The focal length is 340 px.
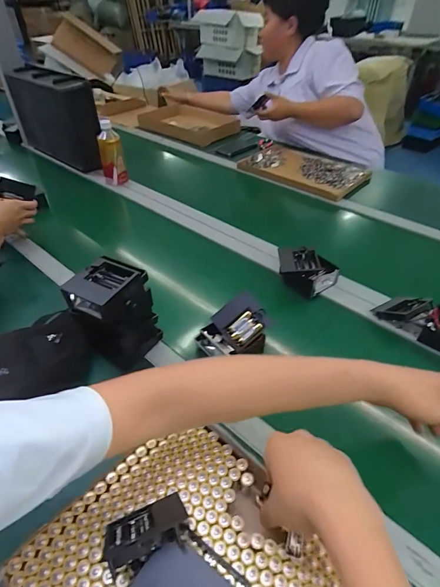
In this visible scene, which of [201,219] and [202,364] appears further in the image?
[201,219]

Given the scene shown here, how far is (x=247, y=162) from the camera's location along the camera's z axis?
118.6cm

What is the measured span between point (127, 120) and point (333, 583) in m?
1.842

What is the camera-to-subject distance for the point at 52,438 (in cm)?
27.8

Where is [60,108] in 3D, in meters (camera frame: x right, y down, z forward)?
(-0.530, -0.616, 1.141)

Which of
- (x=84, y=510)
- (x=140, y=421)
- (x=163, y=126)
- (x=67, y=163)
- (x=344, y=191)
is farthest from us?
(x=163, y=126)

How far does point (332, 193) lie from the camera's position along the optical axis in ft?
3.397

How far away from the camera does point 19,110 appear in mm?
1401

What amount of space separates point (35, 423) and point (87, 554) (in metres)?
0.178

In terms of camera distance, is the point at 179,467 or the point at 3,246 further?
the point at 3,246

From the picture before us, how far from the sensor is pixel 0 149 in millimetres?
1680

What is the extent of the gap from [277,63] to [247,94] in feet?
0.578

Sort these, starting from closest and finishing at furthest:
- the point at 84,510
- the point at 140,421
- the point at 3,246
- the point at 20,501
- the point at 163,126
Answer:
1. the point at 20,501
2. the point at 140,421
3. the point at 84,510
4. the point at 3,246
5. the point at 163,126

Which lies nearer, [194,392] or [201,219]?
[194,392]

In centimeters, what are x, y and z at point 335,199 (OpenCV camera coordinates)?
(34.7, -28.4, 103.0)

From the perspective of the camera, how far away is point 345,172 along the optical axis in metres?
1.158

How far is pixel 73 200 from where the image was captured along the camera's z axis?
55.16 inches

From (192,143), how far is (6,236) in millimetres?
892

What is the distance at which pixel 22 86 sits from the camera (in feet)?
4.261

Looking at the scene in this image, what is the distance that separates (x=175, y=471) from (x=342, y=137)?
4.201ft

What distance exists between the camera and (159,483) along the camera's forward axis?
0.401 meters

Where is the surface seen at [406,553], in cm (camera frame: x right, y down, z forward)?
(20.9, 29.1, 38.4)

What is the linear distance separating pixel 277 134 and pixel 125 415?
1319 millimetres
